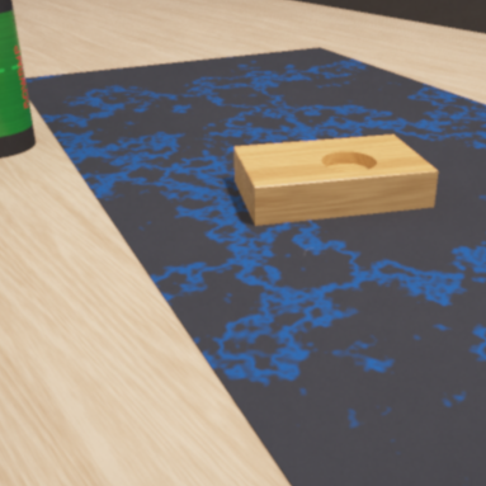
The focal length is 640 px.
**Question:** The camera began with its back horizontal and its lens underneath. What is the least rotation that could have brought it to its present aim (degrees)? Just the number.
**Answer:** 62

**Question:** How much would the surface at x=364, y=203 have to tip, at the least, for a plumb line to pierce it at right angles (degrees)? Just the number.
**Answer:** 90

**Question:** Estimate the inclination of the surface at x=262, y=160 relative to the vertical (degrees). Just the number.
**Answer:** 90

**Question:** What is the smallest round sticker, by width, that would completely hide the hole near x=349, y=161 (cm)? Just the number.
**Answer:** 3

